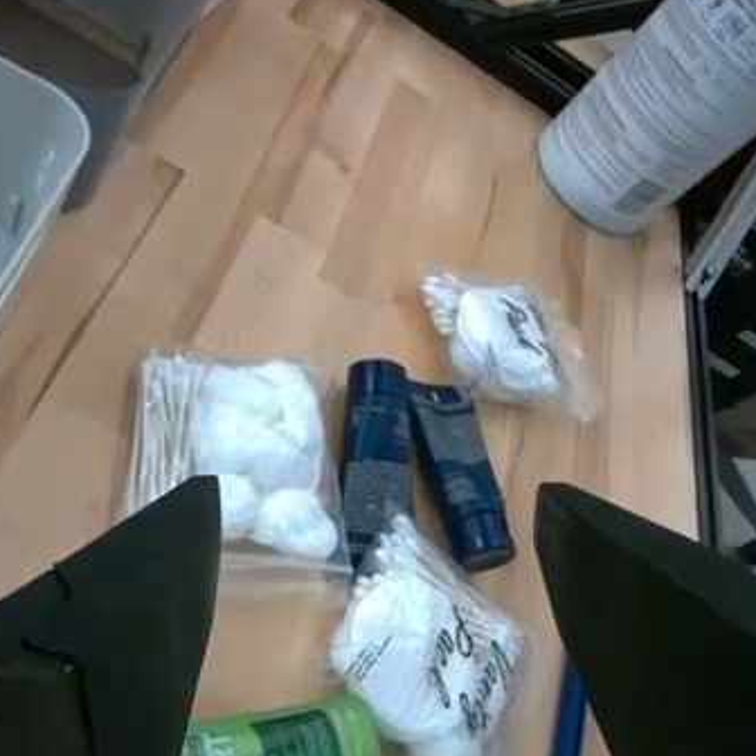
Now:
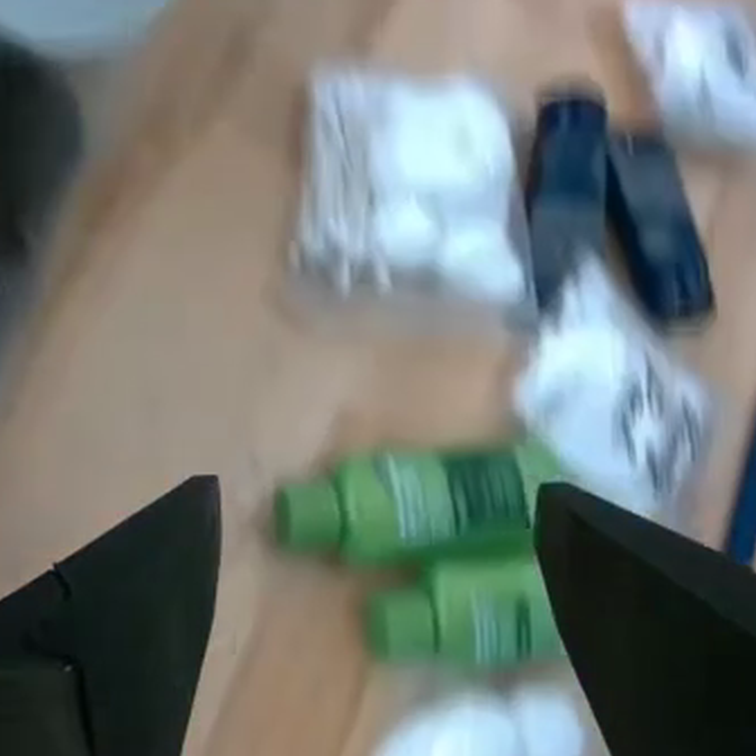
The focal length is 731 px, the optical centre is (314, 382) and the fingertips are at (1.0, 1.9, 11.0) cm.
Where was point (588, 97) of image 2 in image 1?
[391, 361]
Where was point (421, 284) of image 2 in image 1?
[242, 551]
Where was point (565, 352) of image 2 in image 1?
[376, 604]
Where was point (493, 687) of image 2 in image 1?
out of view
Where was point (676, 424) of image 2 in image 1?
[486, 660]
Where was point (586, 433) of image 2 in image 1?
[398, 685]
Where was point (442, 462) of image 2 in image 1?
[257, 730]
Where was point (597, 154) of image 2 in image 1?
[402, 410]
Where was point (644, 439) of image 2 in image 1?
[456, 683]
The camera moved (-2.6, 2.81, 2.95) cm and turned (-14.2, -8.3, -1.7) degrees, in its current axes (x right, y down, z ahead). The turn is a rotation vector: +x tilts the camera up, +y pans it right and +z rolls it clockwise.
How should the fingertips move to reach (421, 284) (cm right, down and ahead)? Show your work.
In image 1: (242, 551)
Lens distortion: small
Corrected for the turn = (242, 551) rotated by (14.2, 8.3, 1.7) degrees = (347, 366)
Shift in y = 366 - 284 = 82 px
Pixels from centre = 366 - 382 = -16 px
Depth = (focal length · move down - pixels from centre · move ahead) / shift = (731 · 2.81 - (-16) · 2.95) / 82 = (2054.11 - (-47.2)) / 82 = 2101.31 / 82 = 25.6 cm
Right of the camera = (x - centre x) · depth / focal length = (421 - 314) · 25.6 / 731 = 3.7 cm
Down from the camera = (y - centre y) · depth / focal length = (284 - 382) · 25.6 / 731 = -3.4 cm
Offset = (right, down, depth) - fingertips = (3.7, -3.4, 25.6) - (1.0, 1.9, 11.0) = (2.7, -5.3, 14.6) cm
Between the fingers? no
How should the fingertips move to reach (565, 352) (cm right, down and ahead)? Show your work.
In image 1: (376, 604)
Lens distortion: small
Corrected for the turn = (376, 604) rotated by (14.2, 8.3, 1.7) degrees = (476, 422)
Shift in x = 476 - 565 = -89 px
Pixels from centre = 476 - 314 = 162 px
Depth = (focal length · move right - pixels from centre · move ahead) / shift = (731 · (-2.6) - 162 · 2.95) / (-89) = (-1900.6 - 477.9) / (-89) = -2378.5 / (-89) = 26.7 cm
Right of the camera = (x - centre x) · depth / focal length = (565 - 314) · 26.7 / 731 = 9.2 cm
Down from the camera = (y - centre y) · depth / focal length = (352 - 382) · 26.7 / 731 = -1.1 cm
Offset = (right, down, depth) - fingertips = (9.2, -1.1, 26.7) - (1.0, 1.9, 11.0) = (8.2, -3.0, 15.7) cm
Between the fingers? no
